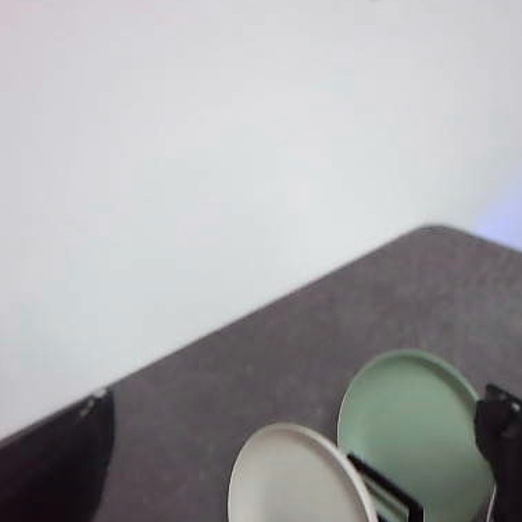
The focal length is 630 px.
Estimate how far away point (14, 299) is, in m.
0.83
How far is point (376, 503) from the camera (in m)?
0.69
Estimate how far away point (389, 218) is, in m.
1.24
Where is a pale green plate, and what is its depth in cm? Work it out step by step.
Position in the image: (408, 404)
Endpoints: (363, 370), (484, 503)
Apparent size = √((484 - 363)² + (503 - 370)²) = 180 px
Actual size ≈ 19.0 cm
Depth = focal length × actual size / apparent size = 630 × 19.0 / 180 = 66.5 cm
